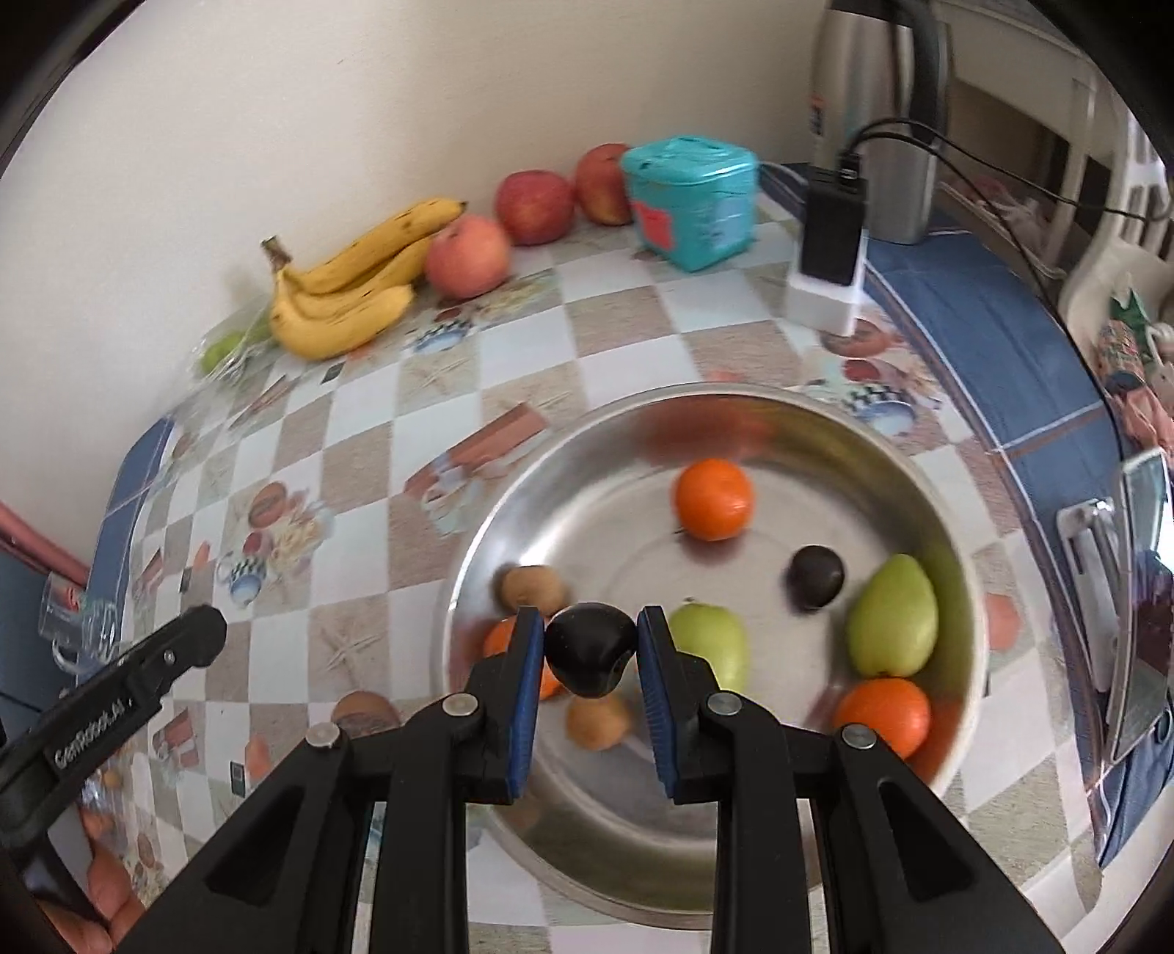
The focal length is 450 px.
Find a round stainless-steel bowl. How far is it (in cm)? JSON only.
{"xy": [593, 826], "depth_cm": 15.1}
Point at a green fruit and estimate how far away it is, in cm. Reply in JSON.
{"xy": [894, 614], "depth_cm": 13.8}
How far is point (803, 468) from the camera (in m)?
0.20
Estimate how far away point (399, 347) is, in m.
0.33
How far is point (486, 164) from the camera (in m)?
0.34
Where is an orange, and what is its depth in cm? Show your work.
Pixel: (715, 492)
Opposite edges: (713, 459), (713, 541)
Apparent span = 541 − 459 = 82 px
Real span ≈ 3.5 cm
Distance = focal length × real span ÷ apparent span = 450 × 3.5 ÷ 82 = 19.2 cm
